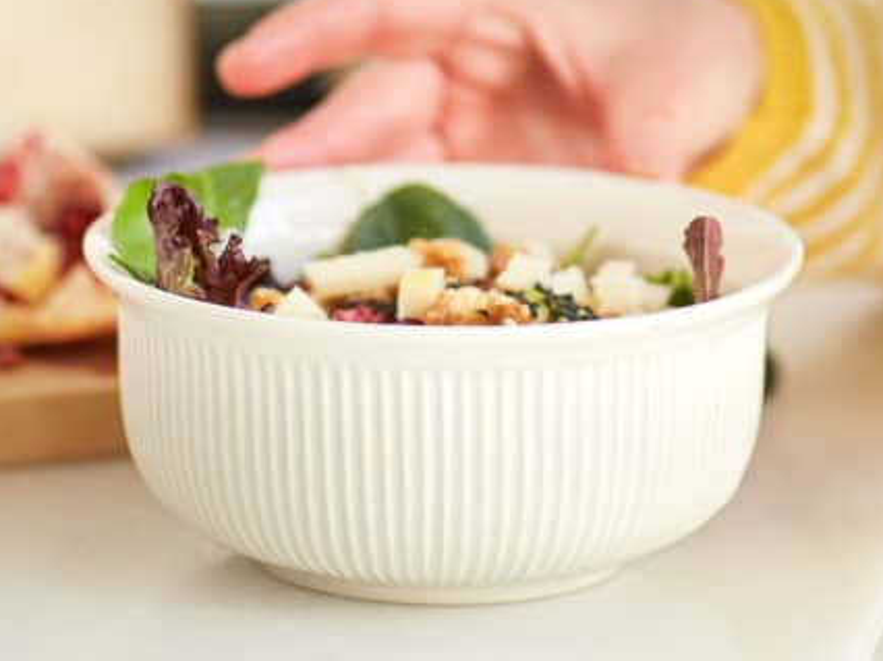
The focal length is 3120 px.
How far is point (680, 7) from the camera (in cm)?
106.8
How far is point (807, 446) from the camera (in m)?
0.973
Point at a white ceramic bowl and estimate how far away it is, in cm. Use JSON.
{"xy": [452, 403], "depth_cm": 79.1}
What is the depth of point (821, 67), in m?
1.094
